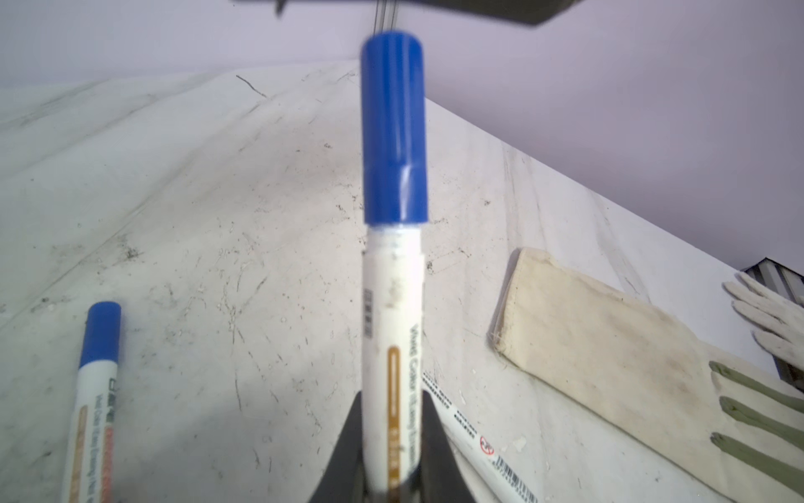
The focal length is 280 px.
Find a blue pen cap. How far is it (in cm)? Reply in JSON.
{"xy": [101, 334], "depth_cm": 14.7}
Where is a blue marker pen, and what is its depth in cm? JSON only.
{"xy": [88, 470], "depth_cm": 11.5}
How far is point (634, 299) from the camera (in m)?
0.26
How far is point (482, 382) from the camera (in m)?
0.19
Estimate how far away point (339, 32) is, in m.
0.52
